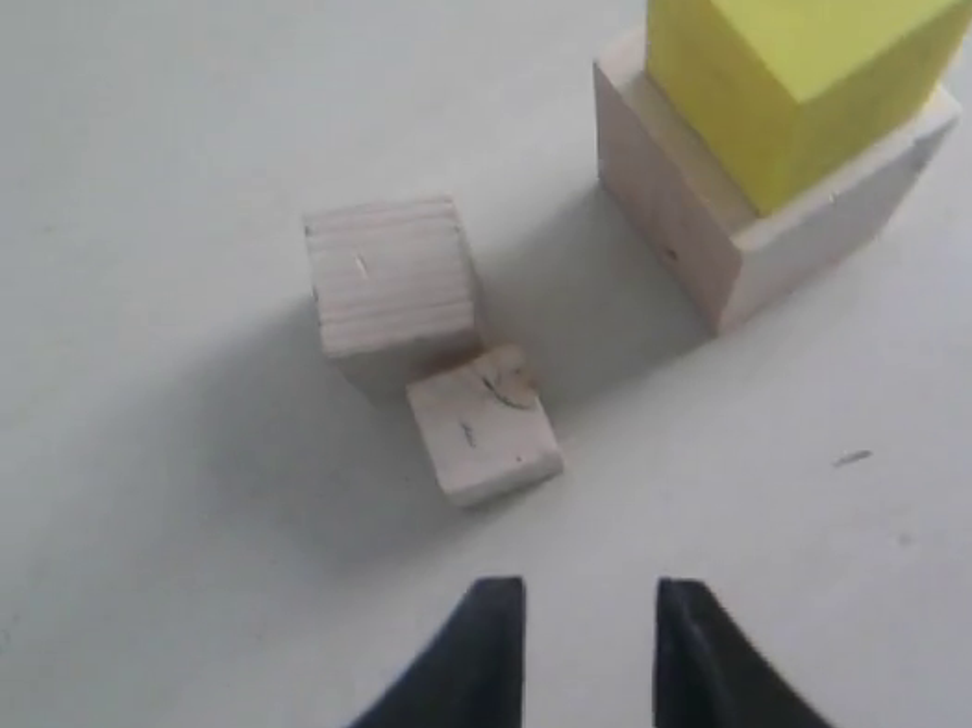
How far does the hand need to go straight ahead to be even with the large pale wood cube at (734, 258)? No need to be exact. 17cm
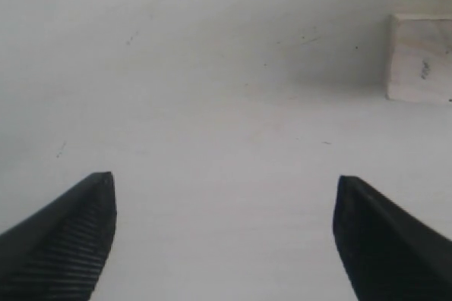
How far does the hand need to go straight ahead to be even with the large pale wood cube? No need to be exact. 7cm
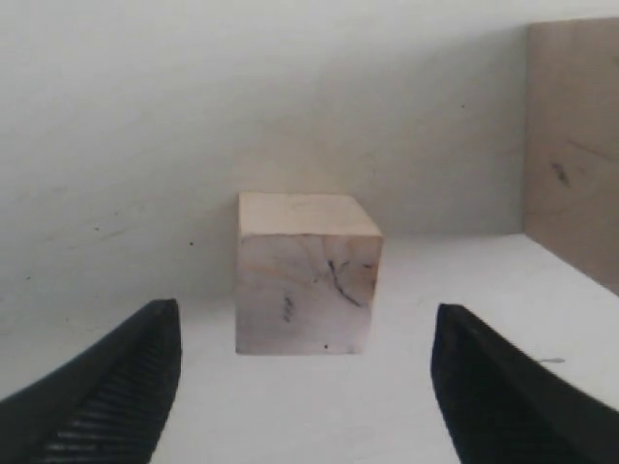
How far does the hand need to go straight ahead to be even with the large pale wood cube at (308, 256)? No need to be exact. 2cm
